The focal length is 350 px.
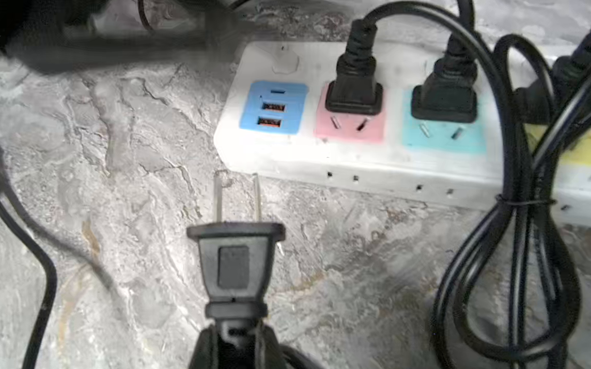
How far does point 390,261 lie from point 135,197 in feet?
0.51

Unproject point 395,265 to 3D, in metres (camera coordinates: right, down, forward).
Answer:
(0.047, 0.035, 0.183)

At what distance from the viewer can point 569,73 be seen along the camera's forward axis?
0.15m

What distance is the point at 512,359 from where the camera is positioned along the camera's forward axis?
13.5 centimetres

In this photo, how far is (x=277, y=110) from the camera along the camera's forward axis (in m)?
0.19

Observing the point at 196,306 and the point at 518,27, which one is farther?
the point at 518,27

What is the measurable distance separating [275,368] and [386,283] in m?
0.11

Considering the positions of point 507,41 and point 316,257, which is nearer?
point 507,41

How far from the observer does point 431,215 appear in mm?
192

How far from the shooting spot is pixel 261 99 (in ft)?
0.65

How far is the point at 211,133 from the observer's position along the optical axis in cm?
22.9

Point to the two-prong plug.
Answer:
(234,260)

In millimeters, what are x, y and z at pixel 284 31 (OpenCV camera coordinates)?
(-10, -111, 263)

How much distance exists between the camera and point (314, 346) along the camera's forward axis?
0.17 meters

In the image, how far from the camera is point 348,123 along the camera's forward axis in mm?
185

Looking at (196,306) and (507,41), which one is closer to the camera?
(507,41)

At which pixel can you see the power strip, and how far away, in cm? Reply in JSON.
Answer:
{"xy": [350, 162], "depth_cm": 17.6}

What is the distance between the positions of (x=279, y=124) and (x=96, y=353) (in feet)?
0.49

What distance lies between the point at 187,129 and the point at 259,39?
0.09m
